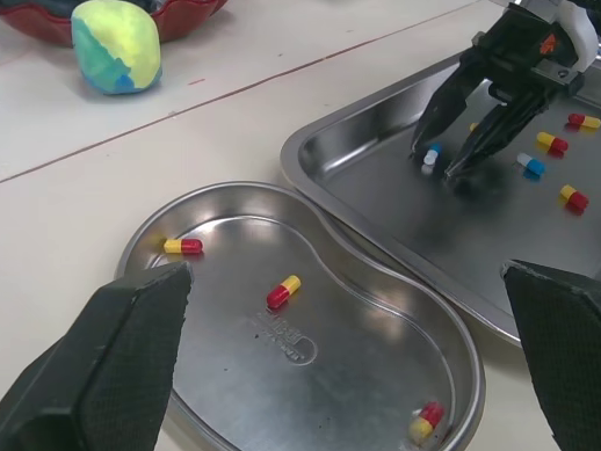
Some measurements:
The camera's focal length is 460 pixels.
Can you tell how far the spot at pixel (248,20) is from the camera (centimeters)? 48.3
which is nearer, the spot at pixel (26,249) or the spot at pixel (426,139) spot at pixel (26,249)
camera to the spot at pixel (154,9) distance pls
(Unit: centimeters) 40.1
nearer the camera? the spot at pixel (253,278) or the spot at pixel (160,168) spot at pixel (253,278)
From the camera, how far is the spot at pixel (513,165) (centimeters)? 31.2
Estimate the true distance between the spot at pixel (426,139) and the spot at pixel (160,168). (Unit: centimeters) 18.0
